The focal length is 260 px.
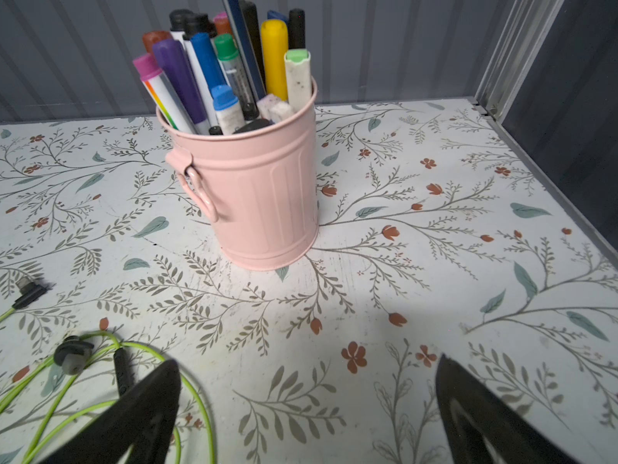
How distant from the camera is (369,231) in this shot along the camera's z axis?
8.97 inches

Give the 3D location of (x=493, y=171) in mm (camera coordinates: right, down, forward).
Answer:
(194, -59, 270)

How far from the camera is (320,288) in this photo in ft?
0.645

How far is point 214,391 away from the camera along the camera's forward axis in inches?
6.21

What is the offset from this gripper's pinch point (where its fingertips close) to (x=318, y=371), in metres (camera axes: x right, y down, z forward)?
(0.004, 0.031, 0.066)

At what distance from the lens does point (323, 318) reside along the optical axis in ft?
0.599

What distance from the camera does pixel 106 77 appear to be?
0.382m

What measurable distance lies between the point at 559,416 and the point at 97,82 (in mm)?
597

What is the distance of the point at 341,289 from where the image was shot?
0.641ft

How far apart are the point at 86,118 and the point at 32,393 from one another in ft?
1.164

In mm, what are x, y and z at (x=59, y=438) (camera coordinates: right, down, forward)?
(-138, 106, 147)

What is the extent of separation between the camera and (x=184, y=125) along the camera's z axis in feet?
0.416

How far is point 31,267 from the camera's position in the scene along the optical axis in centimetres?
21.9

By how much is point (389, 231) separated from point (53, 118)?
519 mm

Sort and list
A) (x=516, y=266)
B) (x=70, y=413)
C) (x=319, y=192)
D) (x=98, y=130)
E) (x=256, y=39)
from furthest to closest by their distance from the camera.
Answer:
(x=98, y=130) > (x=319, y=192) > (x=516, y=266) > (x=70, y=413) > (x=256, y=39)

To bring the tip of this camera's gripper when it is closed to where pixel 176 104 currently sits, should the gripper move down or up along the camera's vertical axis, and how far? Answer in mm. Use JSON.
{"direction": "up", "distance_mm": 105}

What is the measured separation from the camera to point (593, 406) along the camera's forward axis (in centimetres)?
14.6

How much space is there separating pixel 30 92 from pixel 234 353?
506 millimetres

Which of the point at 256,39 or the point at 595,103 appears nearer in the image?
the point at 256,39

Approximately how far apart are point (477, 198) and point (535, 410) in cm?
16.4

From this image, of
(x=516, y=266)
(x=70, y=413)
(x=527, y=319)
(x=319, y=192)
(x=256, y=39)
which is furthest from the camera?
(x=319, y=192)

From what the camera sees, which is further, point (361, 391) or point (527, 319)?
point (527, 319)

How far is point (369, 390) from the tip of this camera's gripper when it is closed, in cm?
7.9

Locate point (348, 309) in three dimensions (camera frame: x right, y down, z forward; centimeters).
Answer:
(2.8, 5.1, 18.6)

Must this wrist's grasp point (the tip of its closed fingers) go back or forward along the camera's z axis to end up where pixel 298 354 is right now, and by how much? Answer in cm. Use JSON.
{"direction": "forward", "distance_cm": 7.3}

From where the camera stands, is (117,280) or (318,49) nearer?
(117,280)
